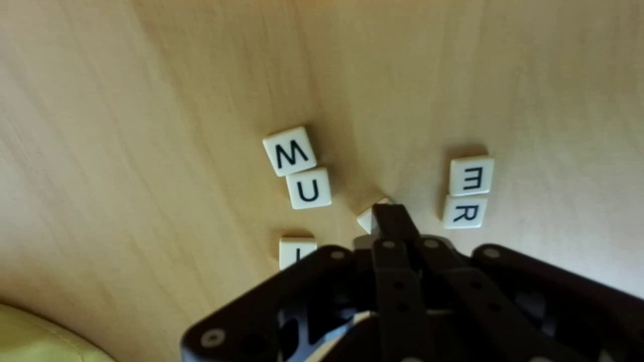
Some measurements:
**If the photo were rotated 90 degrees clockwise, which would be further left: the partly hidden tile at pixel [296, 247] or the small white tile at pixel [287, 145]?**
the partly hidden tile

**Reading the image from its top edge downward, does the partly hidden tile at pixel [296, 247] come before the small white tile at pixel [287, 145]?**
no

